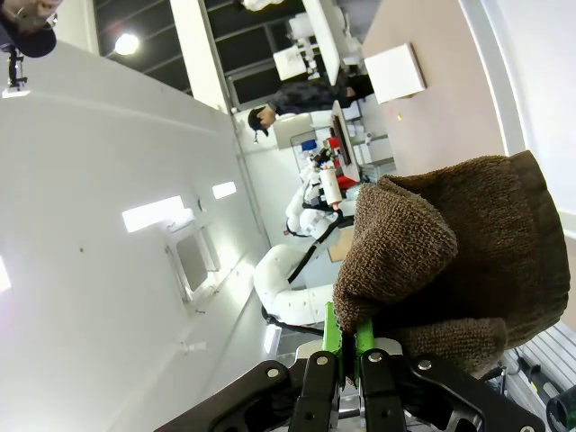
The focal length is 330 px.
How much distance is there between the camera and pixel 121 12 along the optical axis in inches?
214.85

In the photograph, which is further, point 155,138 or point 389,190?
point 155,138

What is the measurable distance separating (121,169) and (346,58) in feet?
6.390

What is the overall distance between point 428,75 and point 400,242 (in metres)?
0.584

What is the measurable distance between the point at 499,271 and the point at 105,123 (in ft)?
9.436

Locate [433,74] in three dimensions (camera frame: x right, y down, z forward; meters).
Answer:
(0.282, -0.285, 0.528)

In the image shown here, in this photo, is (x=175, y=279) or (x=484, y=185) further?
(x=175, y=279)

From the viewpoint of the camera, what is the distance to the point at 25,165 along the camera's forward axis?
1.461m

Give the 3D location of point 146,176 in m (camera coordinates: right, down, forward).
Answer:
(-1.276, -0.459, 2.858)

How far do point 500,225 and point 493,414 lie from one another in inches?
3.65

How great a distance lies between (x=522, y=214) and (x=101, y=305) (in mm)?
2227

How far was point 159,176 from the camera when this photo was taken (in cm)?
310.3

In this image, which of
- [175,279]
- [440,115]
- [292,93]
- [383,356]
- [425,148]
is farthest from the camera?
[175,279]

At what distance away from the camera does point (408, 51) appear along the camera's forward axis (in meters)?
0.571

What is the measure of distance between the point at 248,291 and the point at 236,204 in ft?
4.739

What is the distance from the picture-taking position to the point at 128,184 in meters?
2.534

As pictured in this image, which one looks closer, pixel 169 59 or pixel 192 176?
pixel 192 176

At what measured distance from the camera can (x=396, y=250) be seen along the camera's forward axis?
113 millimetres

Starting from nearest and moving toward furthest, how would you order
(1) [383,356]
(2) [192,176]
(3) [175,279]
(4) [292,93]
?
(1) [383,356], (4) [292,93], (3) [175,279], (2) [192,176]

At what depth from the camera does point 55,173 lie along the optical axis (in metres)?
1.715

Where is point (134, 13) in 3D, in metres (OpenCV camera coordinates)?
(-3.191, -4.570, 5.487)

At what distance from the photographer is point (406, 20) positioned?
1.787 ft

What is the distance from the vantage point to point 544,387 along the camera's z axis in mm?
488
